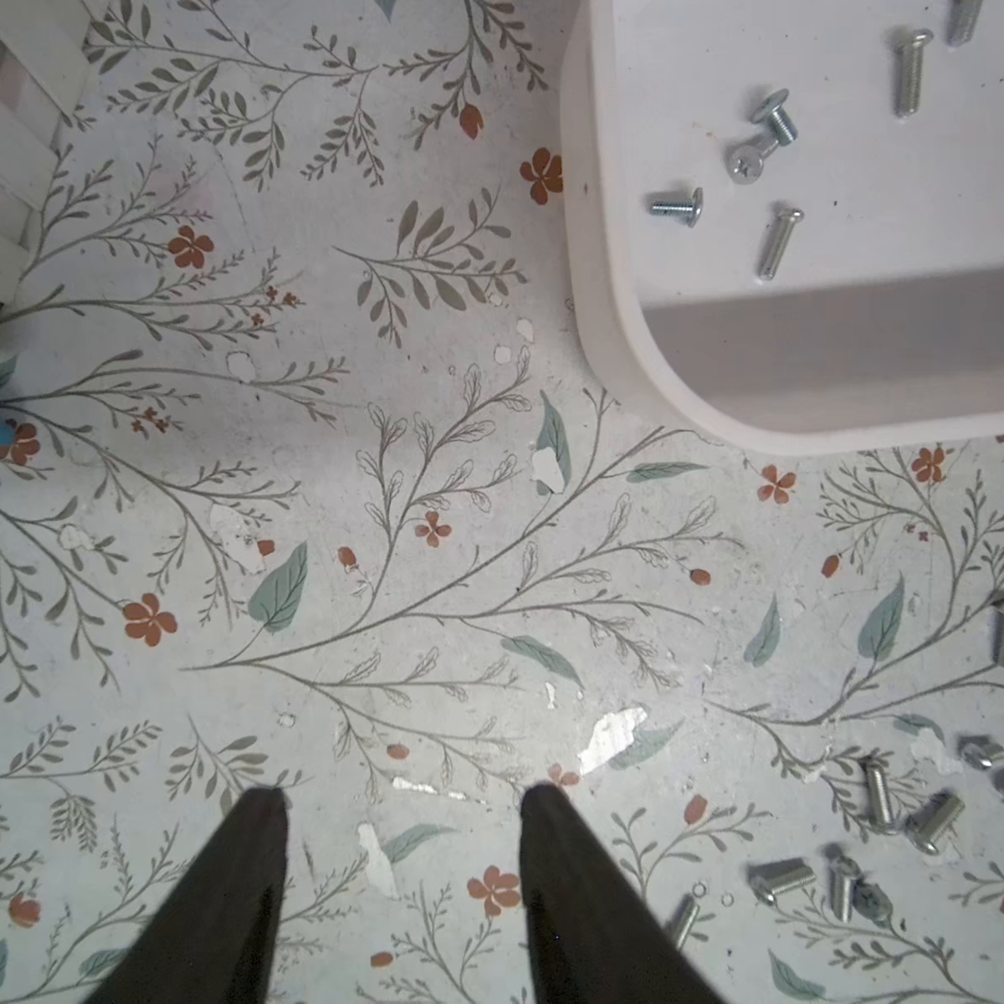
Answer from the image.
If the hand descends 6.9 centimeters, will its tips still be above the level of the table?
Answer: yes
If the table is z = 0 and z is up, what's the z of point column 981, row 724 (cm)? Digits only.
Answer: 0.0
